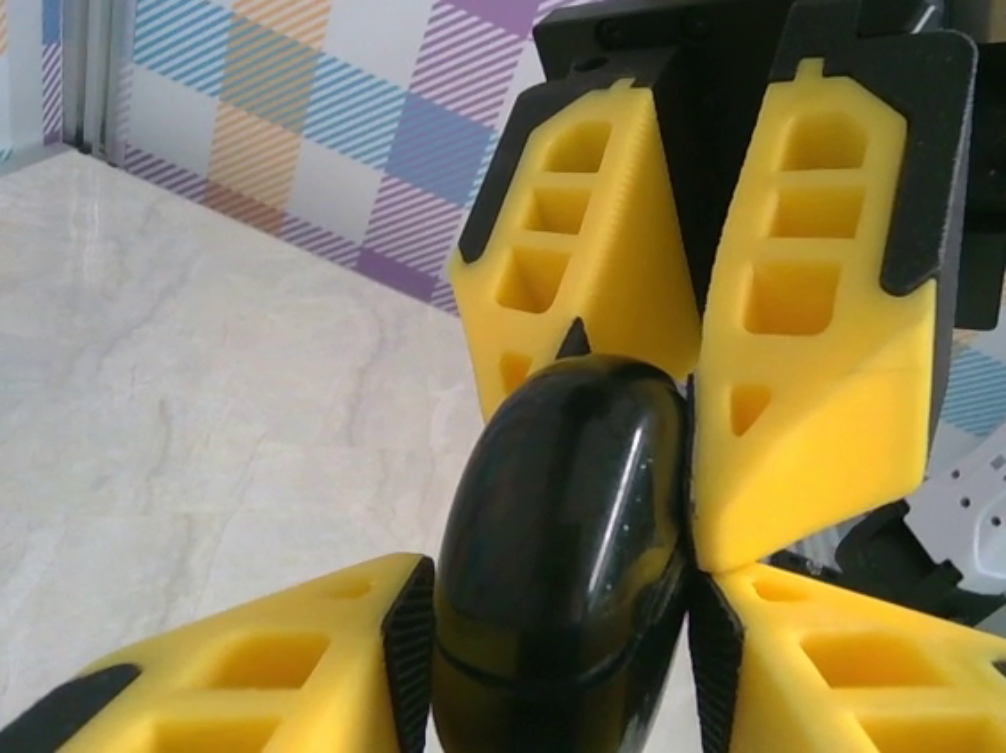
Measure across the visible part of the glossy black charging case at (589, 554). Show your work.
Actual span: about 2.8 cm
Endpoints: (440, 554), (689, 554)
Apparent span = 689 - 440 = 249 px
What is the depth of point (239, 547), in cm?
40.7
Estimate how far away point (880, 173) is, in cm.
8.3
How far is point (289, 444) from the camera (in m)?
0.48
